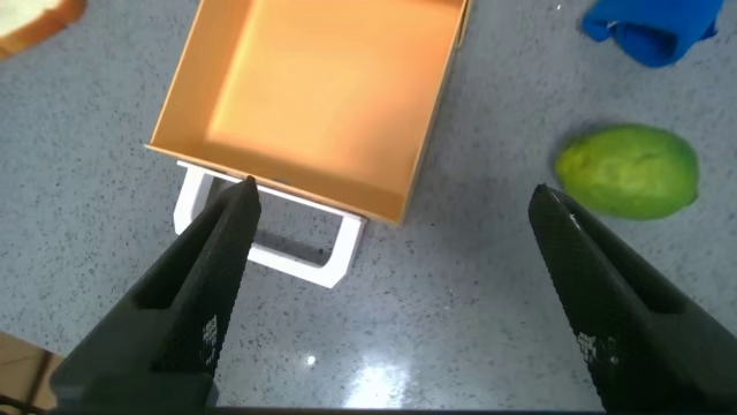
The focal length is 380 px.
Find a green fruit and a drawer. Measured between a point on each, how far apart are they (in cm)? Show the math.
Green fruit: pixel (628, 173), depth ≈ 23.3 cm
Drawer: pixel (311, 104), depth ≈ 32.7 cm
Gap across the image ≈ 22.4 cm
Depth gap = 32.7 - 23.3 = 9.4 cm
Total distance = √(gap across the image² + depth gap²) = √(22.4² + 9.4²) = 24.3 cm
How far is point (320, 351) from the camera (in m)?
0.297
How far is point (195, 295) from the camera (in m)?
0.081
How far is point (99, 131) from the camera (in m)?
0.352
